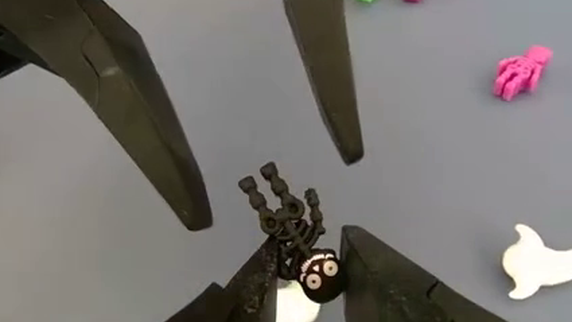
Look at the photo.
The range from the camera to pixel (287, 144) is twenty-two centimetres.
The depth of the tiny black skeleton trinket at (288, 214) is ten centimetres.
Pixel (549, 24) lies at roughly twenty-six centimetres from the camera.
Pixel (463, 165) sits twenty centimetres from the camera.
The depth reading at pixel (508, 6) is twenty-seven centimetres.
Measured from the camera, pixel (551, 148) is twenty-one centimetres away.
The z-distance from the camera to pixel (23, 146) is twenty-three centimetres.
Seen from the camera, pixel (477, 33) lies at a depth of twenty-six centimetres.
